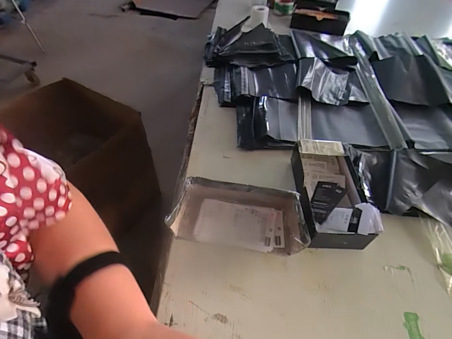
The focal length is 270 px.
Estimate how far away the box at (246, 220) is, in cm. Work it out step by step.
Edges: (165, 217), (310, 239)
Actual span ≈ 26.8 cm
Span in pixels = sqrt((310 - 165)^2 + (239 - 217)^2) = 147 px
Depth = focal length * actual span / span in pixels = 270 * 26.8 / 147 = 49.2 cm
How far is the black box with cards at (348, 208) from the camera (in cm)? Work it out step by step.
Edges: (323, 140), (348, 249)
Actual span ≈ 21.7 cm
Span in pixels = sqrt((348 - 323)^2 + (249 - 140)^2) = 112 px
Depth = focal length * actual span / span in pixels = 270 * 21.7 / 112 = 52.3 cm
